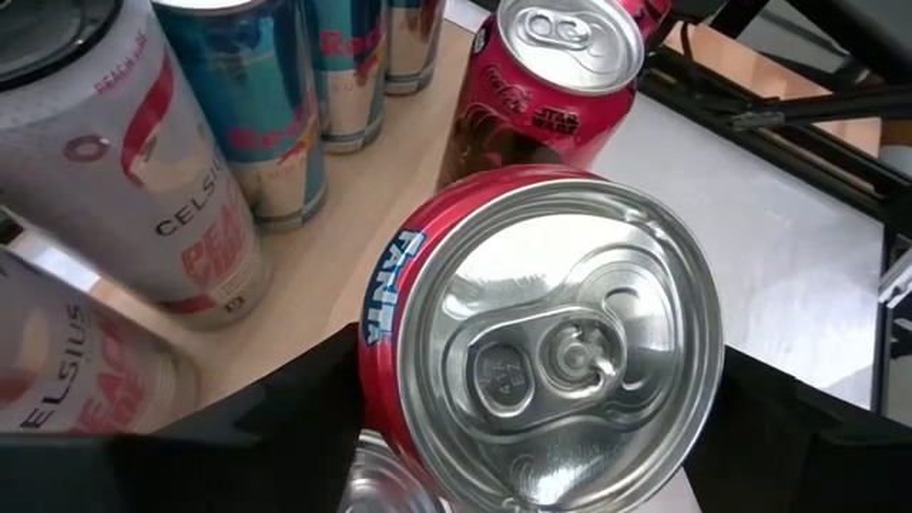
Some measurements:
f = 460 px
fingertip-to-red Fanta can at column 555, row 342 distance: 0.034 m
